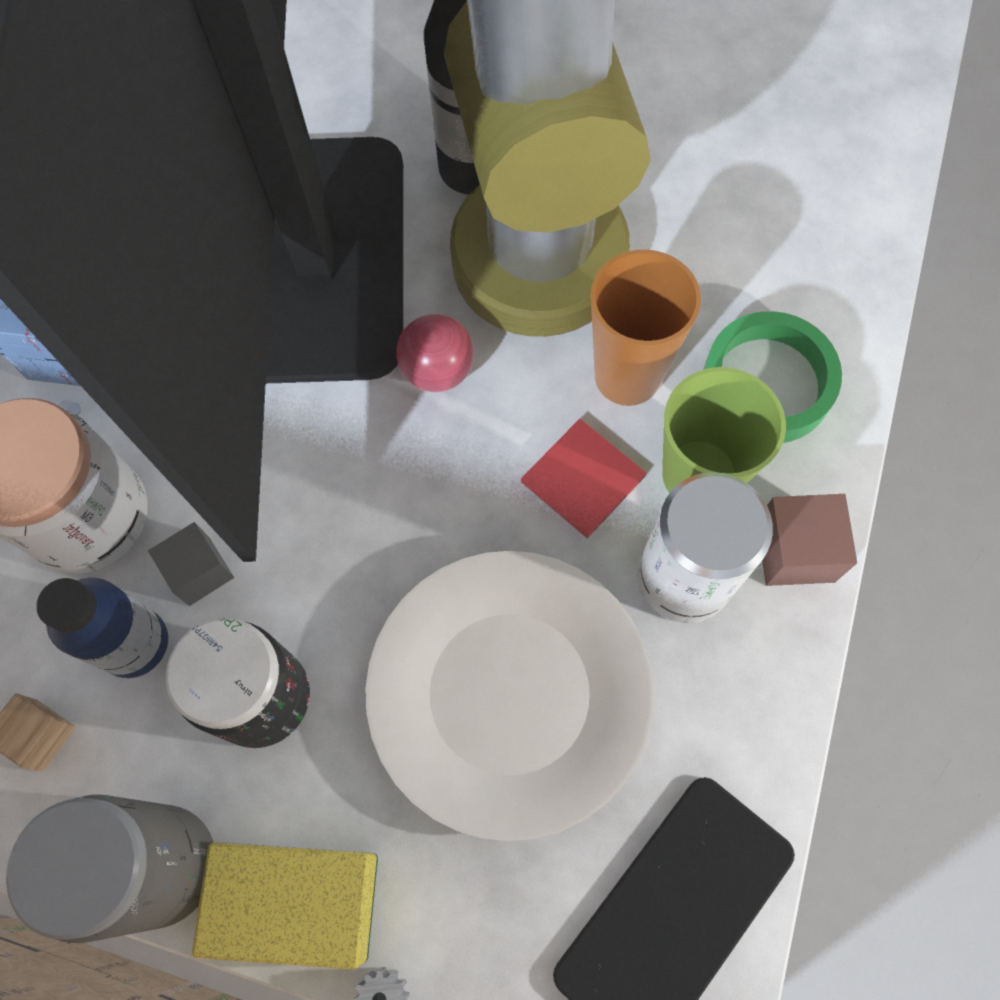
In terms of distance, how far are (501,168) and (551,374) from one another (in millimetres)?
201

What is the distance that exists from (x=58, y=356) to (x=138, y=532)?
1.185 feet

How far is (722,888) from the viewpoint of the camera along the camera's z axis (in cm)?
61.7

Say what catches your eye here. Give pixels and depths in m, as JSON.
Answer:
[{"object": "plate", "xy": [509, 695], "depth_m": 0.664}, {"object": "phone", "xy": [678, 903], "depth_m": 0.615}]

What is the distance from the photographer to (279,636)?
68.4 cm

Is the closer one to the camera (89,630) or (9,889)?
(9,889)

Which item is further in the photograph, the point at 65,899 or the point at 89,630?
the point at 89,630

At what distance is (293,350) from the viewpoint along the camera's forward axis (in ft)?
2.456

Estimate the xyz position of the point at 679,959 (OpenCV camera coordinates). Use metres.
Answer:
(0.109, 0.280, 0.604)

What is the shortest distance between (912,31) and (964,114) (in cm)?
125.4

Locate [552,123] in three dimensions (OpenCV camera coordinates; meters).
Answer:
(0.029, -0.210, 0.553)

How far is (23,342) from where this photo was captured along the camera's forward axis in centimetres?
69.2

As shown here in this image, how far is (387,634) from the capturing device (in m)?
0.664

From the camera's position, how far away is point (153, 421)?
0.440 m

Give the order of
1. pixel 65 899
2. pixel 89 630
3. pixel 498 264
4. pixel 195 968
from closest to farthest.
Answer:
pixel 65 899 → pixel 89 630 → pixel 498 264 → pixel 195 968

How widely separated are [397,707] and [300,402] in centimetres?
24.3

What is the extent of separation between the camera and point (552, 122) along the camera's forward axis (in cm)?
55.3

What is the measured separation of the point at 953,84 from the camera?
32.90 inches
